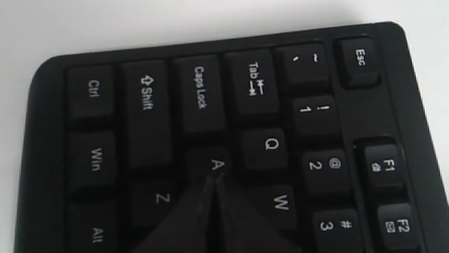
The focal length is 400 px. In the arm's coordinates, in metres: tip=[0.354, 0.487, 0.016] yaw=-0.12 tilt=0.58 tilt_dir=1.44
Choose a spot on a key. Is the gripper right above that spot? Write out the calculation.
Key: pixel (217, 164)
Spot straight below the gripper: (211, 220)
Offset right in the image ≈ 0.001 m
Offset up in the image ≈ 0.019 m
Image right, in the arm's axes = (cos(yaw), sin(yaw)) = (cos(-0.12), sin(-0.12)) = (0.993, -0.120)
Image up, in the arm's axes = (-sin(yaw), cos(yaw)) = (0.120, 0.993)
Move = offset right × image right + offset up × image up = 0.001 × (0.993, -0.120) + 0.019 × (0.120, 0.993) = (0.003, 0.019) m
Goal = tip + move = (0.354, 0.487) + (0.003, 0.019) = (0.357, 0.506) m
Distance to move = √(0.003² + 0.019²) = 0.019 m
Lined up (within 0.02 m)? 0.019 < 0.02, so yes
